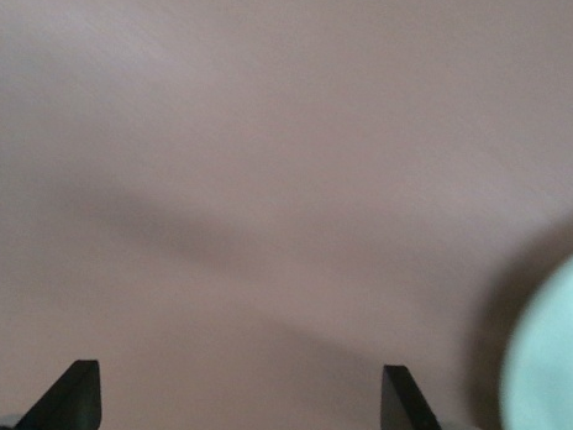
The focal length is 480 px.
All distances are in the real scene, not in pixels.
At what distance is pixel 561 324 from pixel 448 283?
0.063 meters

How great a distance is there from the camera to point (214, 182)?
275mm

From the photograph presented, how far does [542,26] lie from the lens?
260 millimetres

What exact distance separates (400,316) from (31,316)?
22.3 centimetres

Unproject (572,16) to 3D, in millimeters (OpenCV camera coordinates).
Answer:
(154, -107, 259)

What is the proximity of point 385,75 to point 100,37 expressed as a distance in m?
0.162

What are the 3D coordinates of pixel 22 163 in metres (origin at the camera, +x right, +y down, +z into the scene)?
(-0.156, -0.030, 0.276)

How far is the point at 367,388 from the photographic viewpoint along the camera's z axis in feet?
0.944

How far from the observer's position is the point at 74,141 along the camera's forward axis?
27.4 centimetres

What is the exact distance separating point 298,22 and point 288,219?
11.0cm

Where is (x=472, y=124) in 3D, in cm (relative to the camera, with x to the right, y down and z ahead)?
(10.3, -5.0, 26.7)

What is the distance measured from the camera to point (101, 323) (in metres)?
0.287

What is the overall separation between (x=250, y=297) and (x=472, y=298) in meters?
0.129

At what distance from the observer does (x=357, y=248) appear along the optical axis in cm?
27.8

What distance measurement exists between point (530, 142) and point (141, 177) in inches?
8.68

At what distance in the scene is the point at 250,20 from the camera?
0.263m

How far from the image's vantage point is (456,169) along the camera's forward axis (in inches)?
10.65

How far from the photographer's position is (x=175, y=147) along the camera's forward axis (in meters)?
0.273
